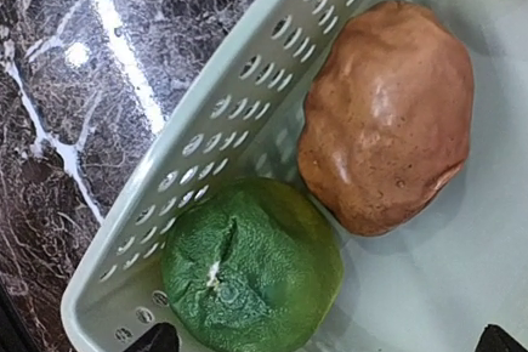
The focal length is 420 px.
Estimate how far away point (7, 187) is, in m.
0.208
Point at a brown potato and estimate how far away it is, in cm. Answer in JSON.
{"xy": [384, 140], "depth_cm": 12.9}
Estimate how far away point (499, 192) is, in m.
0.182
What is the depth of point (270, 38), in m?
0.116
